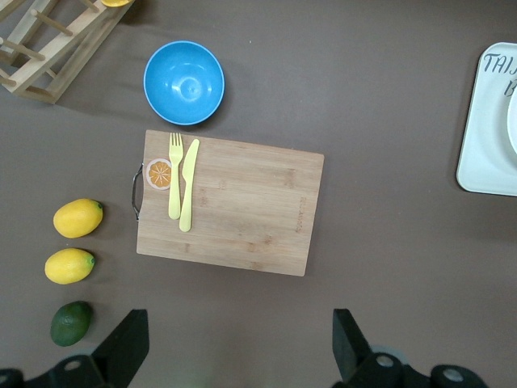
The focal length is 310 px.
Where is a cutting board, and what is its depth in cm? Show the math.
Pixel: (235, 203)
Edge pixels: (134, 190), (314, 216)
Apparent size = sqrt((314 - 134)**2 + (216 - 190)**2) = 182 px
Physical size ~ 34.4 cm
Distance from the camera = focal length * physical size / apparent size = 310 * 34.4 / 182 = 58.6 cm
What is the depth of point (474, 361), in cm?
64.3
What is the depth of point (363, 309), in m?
0.63
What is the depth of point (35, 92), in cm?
52.7
